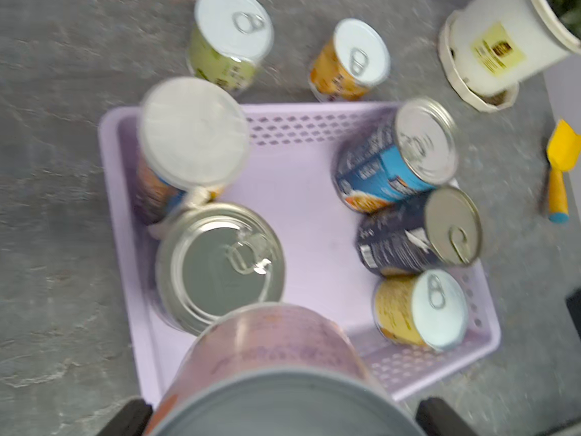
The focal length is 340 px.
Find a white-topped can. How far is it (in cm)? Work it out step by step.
Position in the image: (231, 41)
Endpoints: (194, 21), (265, 56)
Size in the image = √((265 − 194)² + (56 − 21)²) = 79 px
True size ≈ 7.0 cm
Distance = focal length × true size / size in the image = 340 × 7.0 / 79 = 30.1 cm
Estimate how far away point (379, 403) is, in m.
0.064
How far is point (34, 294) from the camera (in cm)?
27.3
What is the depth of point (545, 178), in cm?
59.0
